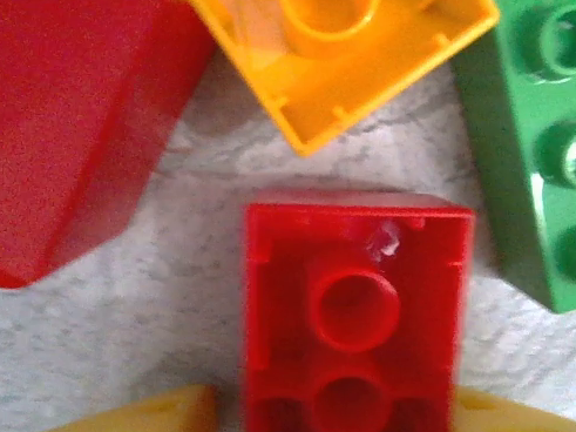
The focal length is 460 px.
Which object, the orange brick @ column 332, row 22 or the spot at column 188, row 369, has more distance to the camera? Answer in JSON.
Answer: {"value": "spot at column 188, row 369"}
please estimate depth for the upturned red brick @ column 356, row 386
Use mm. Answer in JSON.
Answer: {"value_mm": 71}
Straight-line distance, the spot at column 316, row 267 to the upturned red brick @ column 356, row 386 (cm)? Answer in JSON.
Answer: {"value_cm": 2.1}
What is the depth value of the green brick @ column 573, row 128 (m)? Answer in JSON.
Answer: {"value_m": 0.062}
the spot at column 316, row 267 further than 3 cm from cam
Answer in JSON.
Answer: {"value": true}
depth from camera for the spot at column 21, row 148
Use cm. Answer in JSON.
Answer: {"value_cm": 5.4}
